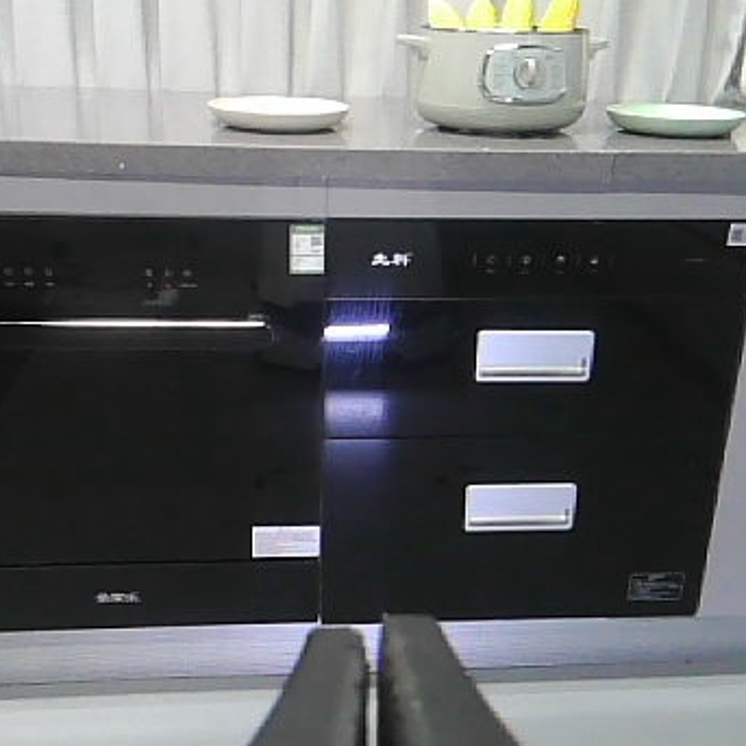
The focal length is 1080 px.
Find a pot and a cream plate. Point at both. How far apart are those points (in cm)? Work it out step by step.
Pot: pixel (492, 81), depth ~ 143.7 cm
Cream plate: pixel (262, 109), depth ~ 153.5 cm
Gap in the image plane ~ 31.6 cm
Depth gap = 153.5 - 143.7 = 9.8 cm
Distance = sqrt(gap in the image plane**2 + depth gap**2) = sqrt(31.6**2 + 9.8**2) = 33.1 cm
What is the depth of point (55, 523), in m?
1.523
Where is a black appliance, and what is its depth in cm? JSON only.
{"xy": [101, 396], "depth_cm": 145.7}
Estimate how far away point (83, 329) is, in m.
1.418
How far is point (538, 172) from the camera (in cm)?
139.6
